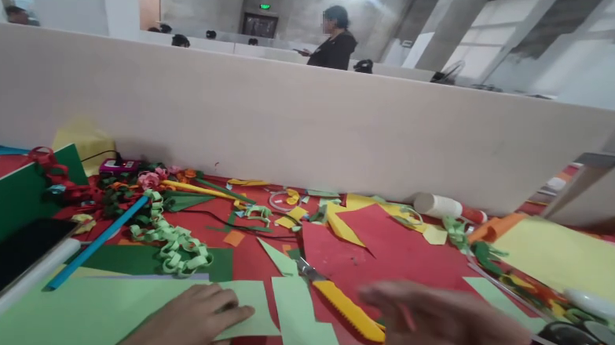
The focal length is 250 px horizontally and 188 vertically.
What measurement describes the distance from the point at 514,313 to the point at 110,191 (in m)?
0.788

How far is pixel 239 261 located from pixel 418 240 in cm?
41.5

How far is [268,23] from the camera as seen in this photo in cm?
478.9

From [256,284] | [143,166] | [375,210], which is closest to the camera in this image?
[256,284]

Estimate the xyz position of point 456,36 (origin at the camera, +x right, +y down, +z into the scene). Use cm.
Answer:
(231.3, -286.6, 411.3)

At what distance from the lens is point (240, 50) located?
264.3cm

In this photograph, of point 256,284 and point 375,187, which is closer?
point 256,284

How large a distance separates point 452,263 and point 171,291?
0.549 metres

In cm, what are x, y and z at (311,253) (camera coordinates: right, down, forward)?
(-0.1, 19.6, 51.1)

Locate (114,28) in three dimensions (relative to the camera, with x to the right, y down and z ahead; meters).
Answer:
(-1.271, -1.260, 1.232)

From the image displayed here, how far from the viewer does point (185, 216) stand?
0.502 metres

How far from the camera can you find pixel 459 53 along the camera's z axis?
4.425 metres

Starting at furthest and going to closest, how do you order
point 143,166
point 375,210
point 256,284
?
1. point 375,210
2. point 143,166
3. point 256,284

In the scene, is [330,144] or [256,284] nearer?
[256,284]

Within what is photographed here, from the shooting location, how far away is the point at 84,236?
400 mm

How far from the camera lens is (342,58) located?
187.2 centimetres

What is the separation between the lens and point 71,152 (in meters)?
0.414

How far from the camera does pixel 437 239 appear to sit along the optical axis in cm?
69.1

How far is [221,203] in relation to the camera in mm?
557

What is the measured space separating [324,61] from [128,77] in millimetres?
1757

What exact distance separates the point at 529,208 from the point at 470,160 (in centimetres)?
47.1

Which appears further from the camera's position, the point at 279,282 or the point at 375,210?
the point at 375,210

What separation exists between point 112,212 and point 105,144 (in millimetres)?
270
